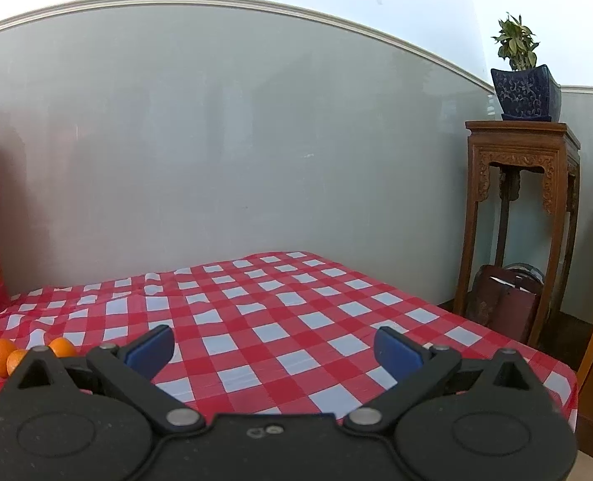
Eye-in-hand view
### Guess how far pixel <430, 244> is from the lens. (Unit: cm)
86.4 cm, roughly.

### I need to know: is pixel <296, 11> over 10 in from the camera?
yes

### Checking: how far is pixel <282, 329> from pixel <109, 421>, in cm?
roughly 28.5 cm

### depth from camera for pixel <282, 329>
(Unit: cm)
The depth is 32.4 cm.

